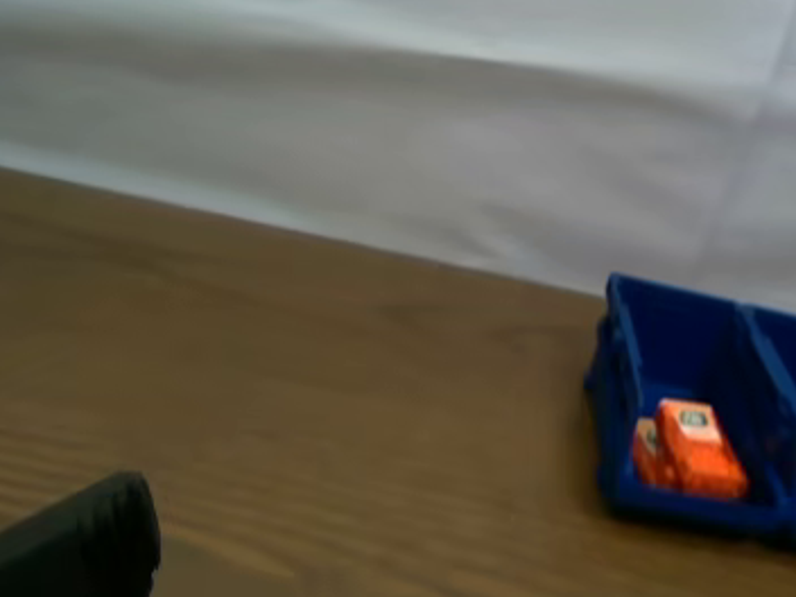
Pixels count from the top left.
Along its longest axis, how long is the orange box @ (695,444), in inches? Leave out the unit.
2.4
